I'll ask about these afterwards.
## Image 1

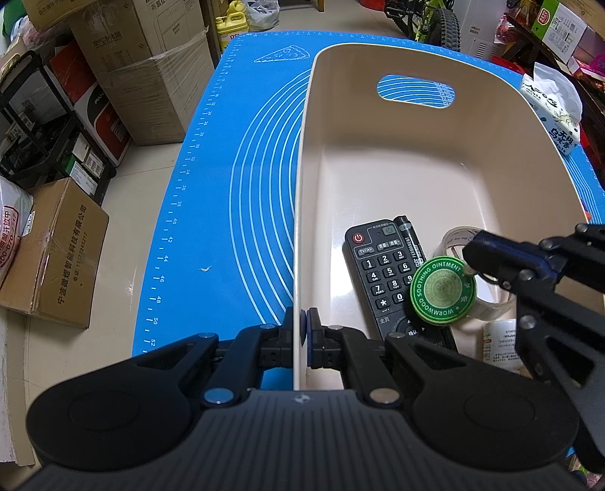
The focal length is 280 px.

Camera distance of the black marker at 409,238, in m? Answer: I'd estimate 0.230 m.
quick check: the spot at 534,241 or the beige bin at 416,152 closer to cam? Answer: That's the spot at 534,241.
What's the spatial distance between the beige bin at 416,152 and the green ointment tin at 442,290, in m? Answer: Best guess: 0.176 m.
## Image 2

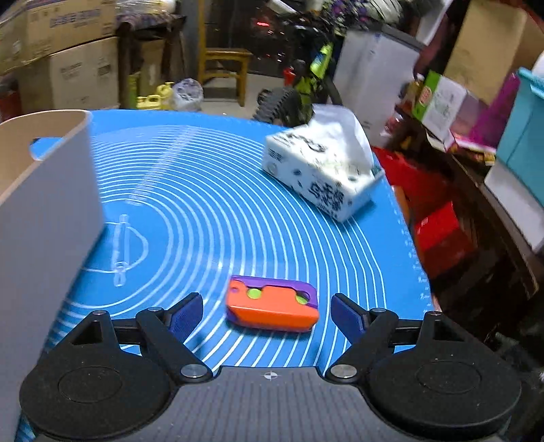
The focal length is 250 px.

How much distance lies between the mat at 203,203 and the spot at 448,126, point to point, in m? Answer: I get 0.802 m.
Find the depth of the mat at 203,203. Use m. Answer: 0.272 m or so.
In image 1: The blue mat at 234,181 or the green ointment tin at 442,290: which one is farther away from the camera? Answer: the blue mat
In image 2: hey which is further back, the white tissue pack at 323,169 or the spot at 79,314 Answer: The white tissue pack at 323,169 is further.
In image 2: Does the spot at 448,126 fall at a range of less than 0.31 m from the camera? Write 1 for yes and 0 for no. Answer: 0
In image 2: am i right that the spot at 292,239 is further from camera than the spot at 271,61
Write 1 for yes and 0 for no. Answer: 0
